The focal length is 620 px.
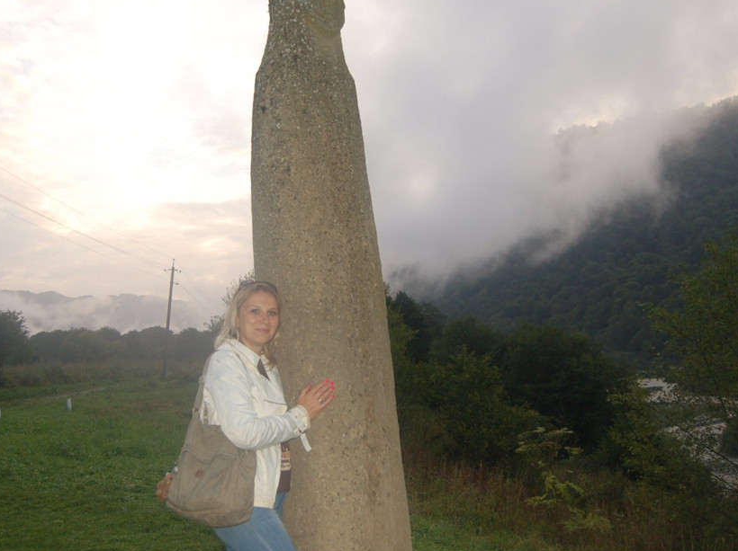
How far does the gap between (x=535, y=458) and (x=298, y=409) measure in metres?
14.4

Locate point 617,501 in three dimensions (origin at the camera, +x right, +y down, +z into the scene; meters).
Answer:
(4.89, 4.46, 12.89)

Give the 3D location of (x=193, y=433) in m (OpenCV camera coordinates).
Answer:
(-0.78, 0.71, 2.75)

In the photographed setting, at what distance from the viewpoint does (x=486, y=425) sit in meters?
19.9

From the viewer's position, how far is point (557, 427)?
1485 inches

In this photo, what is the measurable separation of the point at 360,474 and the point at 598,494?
11414mm

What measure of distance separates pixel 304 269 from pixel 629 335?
63.9m

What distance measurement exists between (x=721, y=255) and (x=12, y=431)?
646 inches

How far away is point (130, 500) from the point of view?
28.0 feet

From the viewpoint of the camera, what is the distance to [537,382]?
140 feet

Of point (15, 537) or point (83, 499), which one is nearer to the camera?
point (15, 537)

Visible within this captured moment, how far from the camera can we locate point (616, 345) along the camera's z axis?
62.6m

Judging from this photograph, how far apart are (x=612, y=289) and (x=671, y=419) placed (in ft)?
215

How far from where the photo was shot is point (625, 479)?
1640 cm

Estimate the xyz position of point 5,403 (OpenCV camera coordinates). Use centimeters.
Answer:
(-1646, 580, 2725)

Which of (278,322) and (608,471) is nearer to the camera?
(278,322)

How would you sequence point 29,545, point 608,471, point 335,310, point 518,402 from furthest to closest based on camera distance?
point 518,402 → point 608,471 → point 29,545 → point 335,310

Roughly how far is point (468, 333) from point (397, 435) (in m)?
45.7

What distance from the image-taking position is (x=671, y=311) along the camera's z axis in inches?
466

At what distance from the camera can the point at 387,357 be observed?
3766 millimetres

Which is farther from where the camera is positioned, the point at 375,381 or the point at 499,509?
the point at 499,509

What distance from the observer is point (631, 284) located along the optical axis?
67.3 metres

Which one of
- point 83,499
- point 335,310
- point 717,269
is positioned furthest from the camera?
point 717,269
